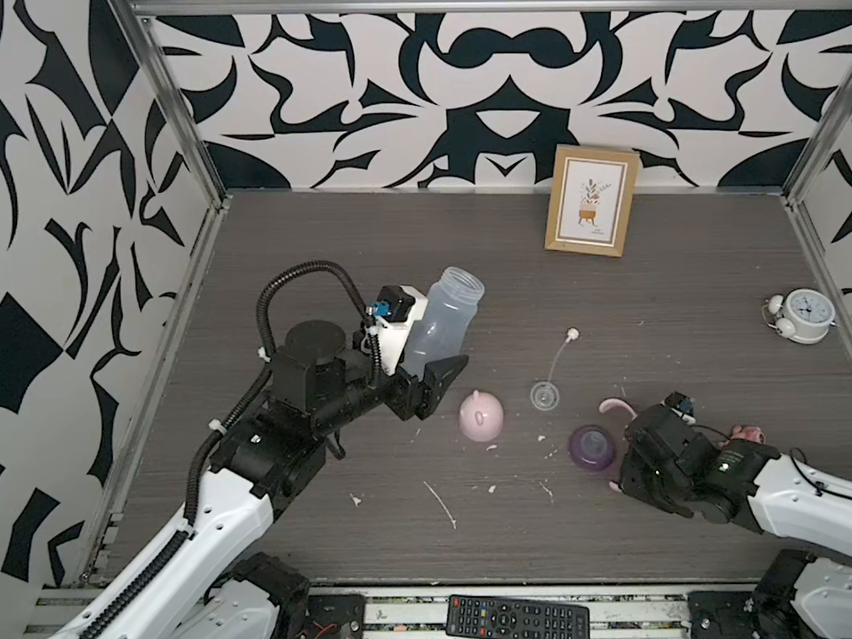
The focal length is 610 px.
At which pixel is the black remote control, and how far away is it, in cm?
(538, 623), 74.5 cm
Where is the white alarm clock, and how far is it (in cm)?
(805, 315), 100.1 cm
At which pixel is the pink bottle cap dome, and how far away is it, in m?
(481, 415), 0.882 m
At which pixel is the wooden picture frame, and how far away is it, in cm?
(593, 189), 109.1 cm
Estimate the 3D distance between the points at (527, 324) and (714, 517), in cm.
45.5
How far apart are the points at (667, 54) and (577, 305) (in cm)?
45.9
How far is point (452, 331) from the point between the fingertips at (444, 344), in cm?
5.4
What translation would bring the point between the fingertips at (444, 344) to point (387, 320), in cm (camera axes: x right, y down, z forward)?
-5.2, -4.2, -11.9
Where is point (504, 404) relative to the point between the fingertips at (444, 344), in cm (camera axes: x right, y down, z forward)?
8.1, 11.6, 17.7
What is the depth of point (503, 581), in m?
0.797
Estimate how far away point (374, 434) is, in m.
0.916
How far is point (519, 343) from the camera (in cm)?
101.4
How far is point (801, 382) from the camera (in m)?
0.974
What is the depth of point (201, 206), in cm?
125.9
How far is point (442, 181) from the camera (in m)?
1.255
